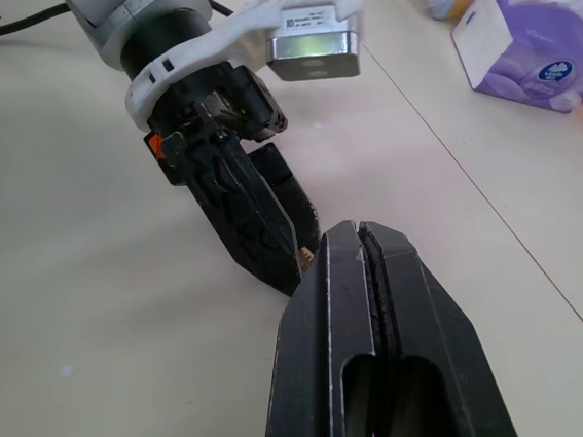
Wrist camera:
proximity winner the spot at pixel (500, 226) vs the spot at pixel (174, 168): spot at pixel (174, 168)
the spot at pixel (377, 71) compared to the spot at pixel (235, 223), nearer: spot at pixel (235, 223)
lens-to-spot at pixel (227, 199) distance (cm): 16.5
distance camera to the spot at pixel (205, 145) (cm): 16.4
distance camera to the spot at pixel (118, 32) (cm): 17.0
distance the spot at pixel (118, 32) to the spot at pixel (235, 223) (cm): 9.5
